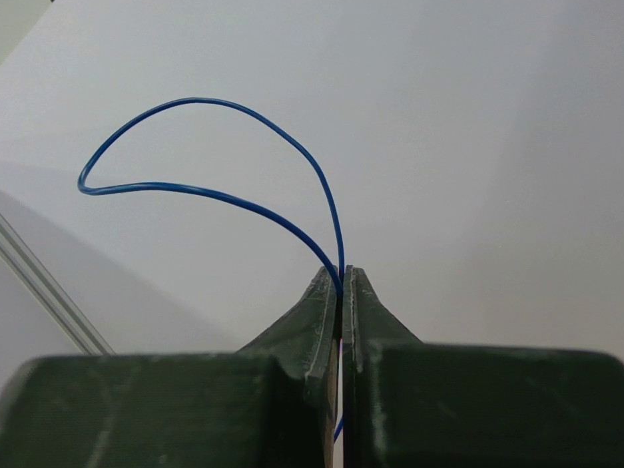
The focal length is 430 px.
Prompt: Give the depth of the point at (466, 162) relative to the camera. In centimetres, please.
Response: 45.0 cm

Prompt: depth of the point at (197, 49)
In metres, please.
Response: 0.498 m

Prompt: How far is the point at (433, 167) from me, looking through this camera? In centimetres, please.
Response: 46.5 cm

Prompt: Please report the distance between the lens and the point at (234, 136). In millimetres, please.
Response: 533 mm

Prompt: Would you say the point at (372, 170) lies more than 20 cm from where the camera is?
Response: Yes

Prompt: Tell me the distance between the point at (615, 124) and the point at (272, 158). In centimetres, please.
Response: 36.4 cm

